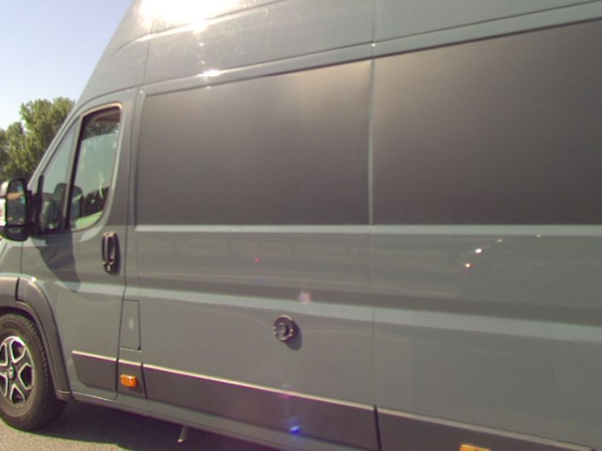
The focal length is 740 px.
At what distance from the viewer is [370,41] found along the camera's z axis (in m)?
2.99

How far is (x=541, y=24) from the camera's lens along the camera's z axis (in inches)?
102

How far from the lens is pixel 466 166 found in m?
2.70

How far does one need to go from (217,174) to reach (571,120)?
1.65 metres

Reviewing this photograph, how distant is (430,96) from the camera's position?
9.23 ft

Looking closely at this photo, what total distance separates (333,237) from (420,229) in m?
0.36

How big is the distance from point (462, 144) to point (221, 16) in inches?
55.0

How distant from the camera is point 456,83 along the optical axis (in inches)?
109

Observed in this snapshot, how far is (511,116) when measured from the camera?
2.62m

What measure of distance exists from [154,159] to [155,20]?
2.54 feet

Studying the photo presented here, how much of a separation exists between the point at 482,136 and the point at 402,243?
476 millimetres

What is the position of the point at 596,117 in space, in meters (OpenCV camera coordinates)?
(0.94, -0.34, 2.46)

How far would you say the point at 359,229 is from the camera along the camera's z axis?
9.92 feet

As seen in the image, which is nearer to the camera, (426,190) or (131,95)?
(426,190)

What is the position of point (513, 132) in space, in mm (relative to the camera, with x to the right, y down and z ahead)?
(725, -317, 2626)

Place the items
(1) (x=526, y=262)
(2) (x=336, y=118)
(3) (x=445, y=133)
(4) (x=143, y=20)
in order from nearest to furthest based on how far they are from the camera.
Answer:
(1) (x=526, y=262) < (3) (x=445, y=133) < (2) (x=336, y=118) < (4) (x=143, y=20)

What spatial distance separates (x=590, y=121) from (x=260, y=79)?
1.46 meters

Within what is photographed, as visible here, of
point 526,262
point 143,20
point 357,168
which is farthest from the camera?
point 143,20

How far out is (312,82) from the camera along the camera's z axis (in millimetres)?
3148

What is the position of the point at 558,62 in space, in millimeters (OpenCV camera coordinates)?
(858, -538, 2561)

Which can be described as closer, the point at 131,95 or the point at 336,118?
the point at 336,118

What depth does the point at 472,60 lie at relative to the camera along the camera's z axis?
108 inches

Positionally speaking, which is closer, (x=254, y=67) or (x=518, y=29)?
(x=518, y=29)
